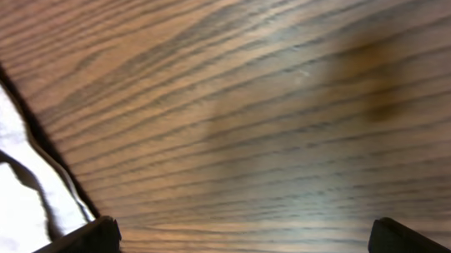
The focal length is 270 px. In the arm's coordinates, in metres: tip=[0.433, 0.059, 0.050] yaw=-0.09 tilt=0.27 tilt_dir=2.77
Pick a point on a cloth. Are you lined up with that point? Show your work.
Cloth: pixel (28, 195)
Going straight down, the gripper lands at: (271, 161)
Offset right in the picture ≈ -0.193 m
Offset up in the picture ≈ -0.056 m
Picture right, in the arm's axes = (cos(yaw), sin(yaw)) = (cos(-0.09), sin(-0.09)) = (0.996, -0.090)
Picture up, in the arm's axes = (-sin(yaw), cos(yaw)) = (0.090, 0.996)
Move = offset right × picture right + offset up × picture up = -0.193 × (0.996, -0.090) + (-0.056) × (0.090, 0.996) = (-0.197, -0.038) m
Target = tip + move = (0.433, 0.059) + (-0.197, -0.038) = (0.236, 0.021) m
Distance to move = √((-0.197)² + (-0.038)²) = 0.201 m
Lined up (within 0.02 m)? 0.201 ≥ 0.02, so no
